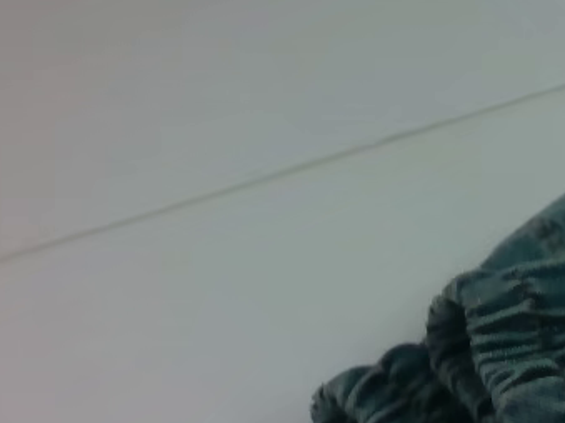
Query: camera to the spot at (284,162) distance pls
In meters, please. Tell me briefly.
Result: In this image, the depth of the spot at (284,162) is roughly 0.412 m.
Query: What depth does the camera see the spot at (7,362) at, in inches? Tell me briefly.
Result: The spot at (7,362) appears at a camera distance of 12.6 in.
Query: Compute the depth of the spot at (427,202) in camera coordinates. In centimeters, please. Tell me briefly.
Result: The depth of the spot at (427,202) is 37.0 cm.
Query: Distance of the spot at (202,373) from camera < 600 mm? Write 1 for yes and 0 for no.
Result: 1
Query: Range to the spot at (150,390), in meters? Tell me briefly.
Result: Relative to the camera, the spot at (150,390) sits at a depth of 0.298 m.
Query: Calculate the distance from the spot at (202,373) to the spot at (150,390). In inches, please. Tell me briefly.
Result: Going straight from the spot at (202,373) to the spot at (150,390) covers 0.6 in.
